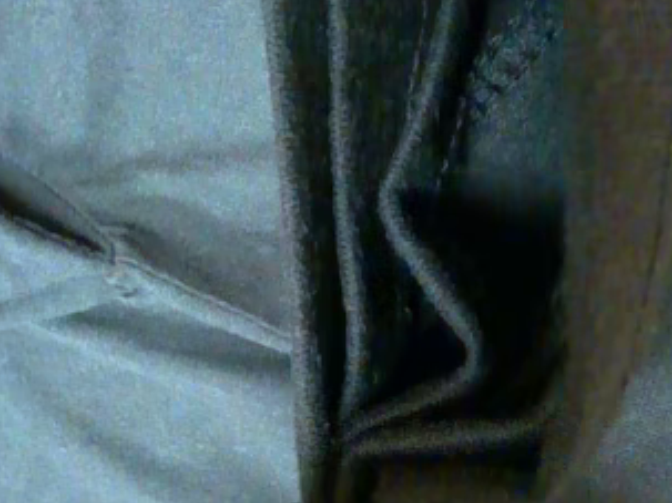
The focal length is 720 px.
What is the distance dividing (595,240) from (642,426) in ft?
0.17

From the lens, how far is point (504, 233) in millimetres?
155

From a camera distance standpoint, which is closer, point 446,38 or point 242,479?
point 446,38

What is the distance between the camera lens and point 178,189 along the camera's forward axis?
19.4cm

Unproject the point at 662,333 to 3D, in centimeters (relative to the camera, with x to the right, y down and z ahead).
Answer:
(7.6, 1.9, 16.6)

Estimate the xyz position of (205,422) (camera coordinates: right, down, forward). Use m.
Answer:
(-0.040, 0.052, 0.217)

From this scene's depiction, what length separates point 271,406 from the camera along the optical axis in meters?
0.20

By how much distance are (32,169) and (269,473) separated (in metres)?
0.11

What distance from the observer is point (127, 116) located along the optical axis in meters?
0.19

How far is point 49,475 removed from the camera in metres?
0.24

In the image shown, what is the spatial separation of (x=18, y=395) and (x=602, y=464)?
183 millimetres

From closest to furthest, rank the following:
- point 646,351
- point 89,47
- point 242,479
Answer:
point 646,351 → point 89,47 → point 242,479

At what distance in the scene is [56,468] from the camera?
0.793ft

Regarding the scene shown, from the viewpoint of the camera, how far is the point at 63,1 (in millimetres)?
184

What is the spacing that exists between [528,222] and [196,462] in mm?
131

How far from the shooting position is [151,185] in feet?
0.64

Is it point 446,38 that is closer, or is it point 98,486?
point 446,38

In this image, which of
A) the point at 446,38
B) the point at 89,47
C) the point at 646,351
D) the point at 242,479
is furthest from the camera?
the point at 242,479

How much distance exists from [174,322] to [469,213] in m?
0.10

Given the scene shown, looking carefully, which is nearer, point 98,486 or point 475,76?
point 475,76

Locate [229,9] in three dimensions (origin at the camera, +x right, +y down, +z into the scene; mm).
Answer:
(-26, -59, 178)

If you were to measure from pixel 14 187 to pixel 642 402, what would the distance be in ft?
0.56

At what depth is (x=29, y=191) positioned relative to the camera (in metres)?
0.20
